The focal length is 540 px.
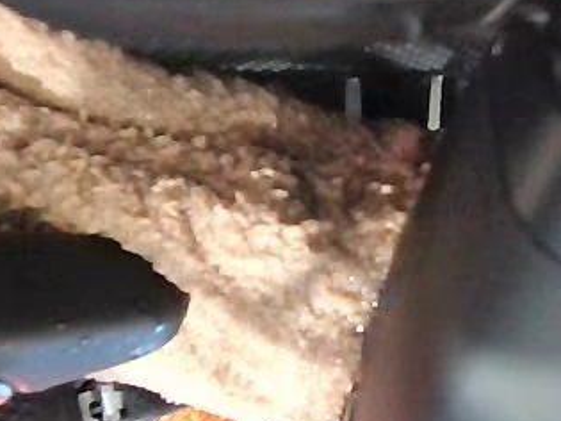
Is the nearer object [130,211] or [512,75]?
[512,75]

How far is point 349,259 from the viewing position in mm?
81

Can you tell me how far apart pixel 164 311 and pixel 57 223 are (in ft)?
0.065

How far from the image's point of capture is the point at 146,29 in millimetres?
64

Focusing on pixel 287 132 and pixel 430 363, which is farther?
pixel 287 132

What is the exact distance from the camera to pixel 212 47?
0.222ft

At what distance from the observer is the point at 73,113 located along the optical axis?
8.7cm

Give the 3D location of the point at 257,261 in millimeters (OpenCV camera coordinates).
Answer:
(-3, 8, 81)

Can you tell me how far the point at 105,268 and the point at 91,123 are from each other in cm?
2.4

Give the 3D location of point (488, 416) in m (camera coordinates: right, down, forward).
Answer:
(0.024, 0.024, 0.060)

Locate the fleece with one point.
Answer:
(93, 170)

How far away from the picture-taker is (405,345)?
0.067 m

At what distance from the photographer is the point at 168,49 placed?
0.070 meters

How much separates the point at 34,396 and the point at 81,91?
12.1 cm

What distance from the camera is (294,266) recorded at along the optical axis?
81 mm

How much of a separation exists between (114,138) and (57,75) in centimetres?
1.2

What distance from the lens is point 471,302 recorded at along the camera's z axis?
0.057m
